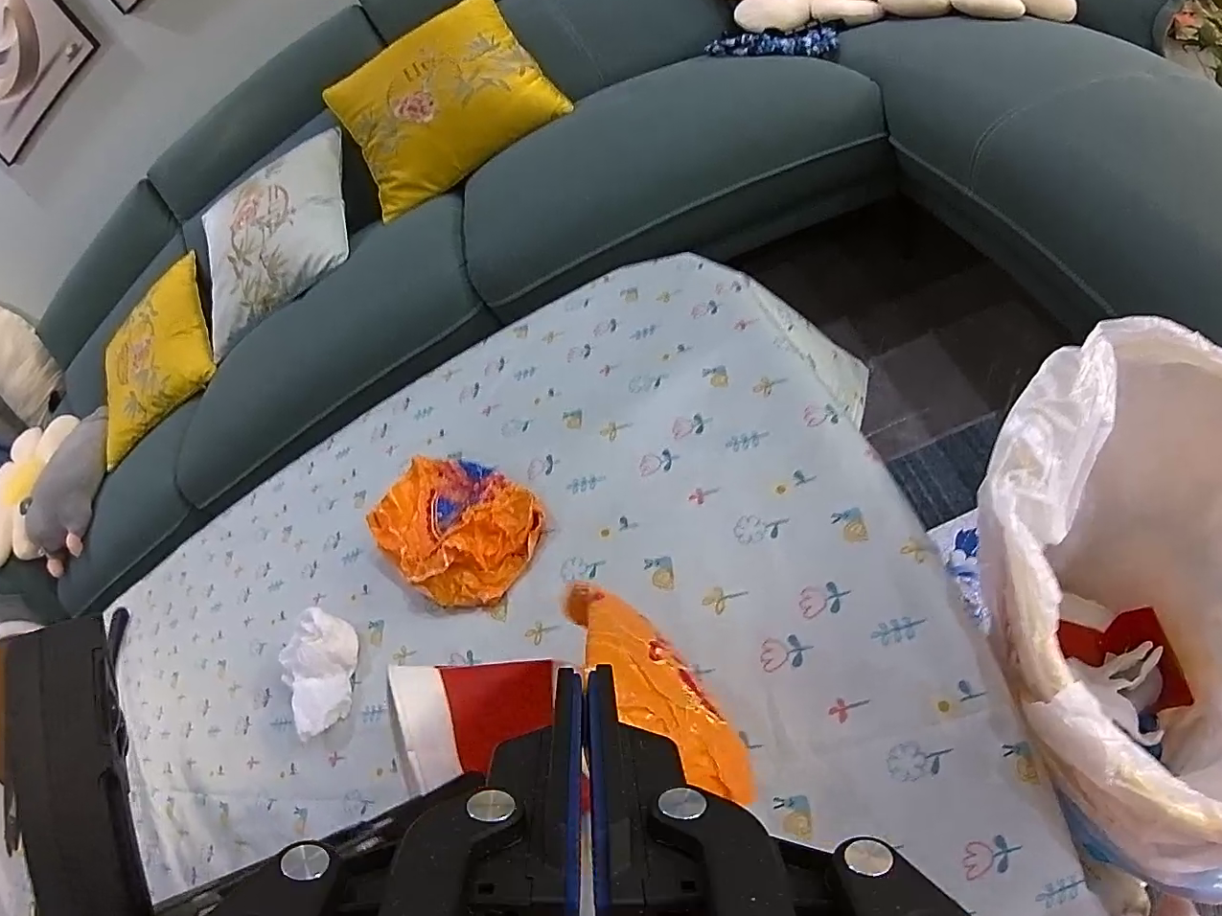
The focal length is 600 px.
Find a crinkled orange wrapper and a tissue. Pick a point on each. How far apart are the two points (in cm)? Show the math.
Crinkled orange wrapper: pixel (467, 565), depth ≈ 34.5 cm
Tissue: pixel (318, 660), depth ≈ 35.1 cm
Gap across the image ≈ 12.0 cm
Depth gap = 35.1 - 34.5 = 0.6 cm
Total distance = √(gap across the image² + depth gap²) = √(12.0² + 0.6²) = 12.0 cm
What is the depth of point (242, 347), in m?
1.02
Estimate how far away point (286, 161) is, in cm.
97.0
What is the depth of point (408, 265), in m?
0.85
